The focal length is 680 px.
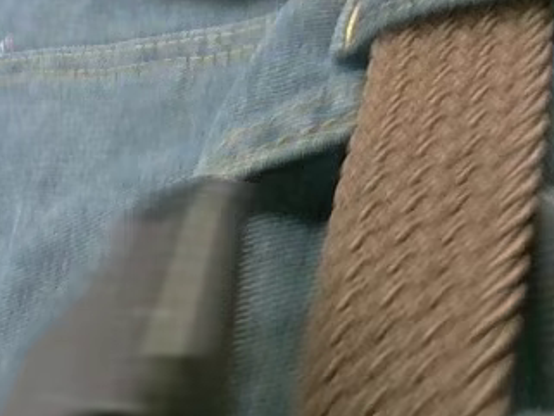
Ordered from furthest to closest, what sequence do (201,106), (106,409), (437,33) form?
(201,106)
(437,33)
(106,409)

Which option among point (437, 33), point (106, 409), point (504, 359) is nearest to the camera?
point (106, 409)

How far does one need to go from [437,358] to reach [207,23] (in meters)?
0.115

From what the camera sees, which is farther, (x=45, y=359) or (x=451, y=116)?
(x=451, y=116)

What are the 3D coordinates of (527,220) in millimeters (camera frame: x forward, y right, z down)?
(84, 31, 1)

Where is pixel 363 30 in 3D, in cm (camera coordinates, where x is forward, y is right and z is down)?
(11.0, 1.4, -2.9)

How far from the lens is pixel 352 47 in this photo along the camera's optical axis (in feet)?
0.389

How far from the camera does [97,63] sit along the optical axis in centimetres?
19.4

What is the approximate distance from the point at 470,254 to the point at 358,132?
0.027m

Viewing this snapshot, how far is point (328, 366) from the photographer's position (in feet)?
0.280

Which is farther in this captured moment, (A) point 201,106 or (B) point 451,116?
(A) point 201,106

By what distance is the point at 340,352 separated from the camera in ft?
0.280

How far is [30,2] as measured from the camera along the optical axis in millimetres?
235

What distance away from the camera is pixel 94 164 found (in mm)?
174

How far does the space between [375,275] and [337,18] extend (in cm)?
6.4

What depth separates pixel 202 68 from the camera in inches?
6.41

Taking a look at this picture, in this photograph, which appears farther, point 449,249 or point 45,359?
point 449,249

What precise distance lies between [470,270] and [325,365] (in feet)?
0.071

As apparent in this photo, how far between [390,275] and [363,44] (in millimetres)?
44

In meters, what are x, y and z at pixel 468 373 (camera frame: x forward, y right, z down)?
(0.078, 0.022, 0.019)

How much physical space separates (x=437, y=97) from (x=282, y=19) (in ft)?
0.190

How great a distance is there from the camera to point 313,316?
0.091 metres

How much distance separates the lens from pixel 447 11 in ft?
0.331
